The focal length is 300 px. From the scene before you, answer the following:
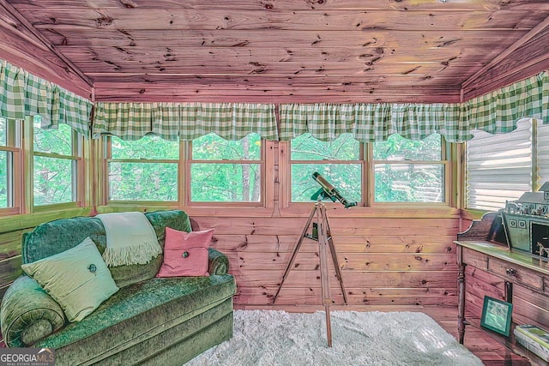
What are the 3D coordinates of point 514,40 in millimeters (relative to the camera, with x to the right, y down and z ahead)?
(1847, -1097, 2299)

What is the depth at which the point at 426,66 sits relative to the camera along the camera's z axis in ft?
8.77

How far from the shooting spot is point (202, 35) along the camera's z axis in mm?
2291

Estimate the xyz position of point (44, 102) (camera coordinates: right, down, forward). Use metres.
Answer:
(-1.76, -0.62, 2.28)

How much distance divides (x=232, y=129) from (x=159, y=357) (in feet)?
6.46

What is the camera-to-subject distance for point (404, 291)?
3037 millimetres

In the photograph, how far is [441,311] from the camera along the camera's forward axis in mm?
2902

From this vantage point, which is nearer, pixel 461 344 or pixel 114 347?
pixel 114 347

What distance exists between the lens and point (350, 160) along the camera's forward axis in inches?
122

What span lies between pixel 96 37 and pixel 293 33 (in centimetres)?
151

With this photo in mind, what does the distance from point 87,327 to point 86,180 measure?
1.81 m

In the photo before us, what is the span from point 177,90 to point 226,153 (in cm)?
79

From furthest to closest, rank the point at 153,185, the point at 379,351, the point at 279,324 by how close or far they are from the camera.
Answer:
the point at 153,185 → the point at 279,324 → the point at 379,351

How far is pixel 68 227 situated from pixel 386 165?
2.86 metres

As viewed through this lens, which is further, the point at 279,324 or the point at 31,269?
the point at 279,324

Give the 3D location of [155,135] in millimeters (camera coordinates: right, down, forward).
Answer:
(-1235, -490, 3102)

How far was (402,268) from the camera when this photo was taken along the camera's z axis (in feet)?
9.97

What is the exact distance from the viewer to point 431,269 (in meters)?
3.04

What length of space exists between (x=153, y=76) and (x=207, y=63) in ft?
1.98

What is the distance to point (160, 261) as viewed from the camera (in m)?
2.46

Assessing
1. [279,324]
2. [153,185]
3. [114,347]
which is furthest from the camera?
[153,185]

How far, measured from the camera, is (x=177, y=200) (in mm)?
3107

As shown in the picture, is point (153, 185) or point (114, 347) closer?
point (114, 347)
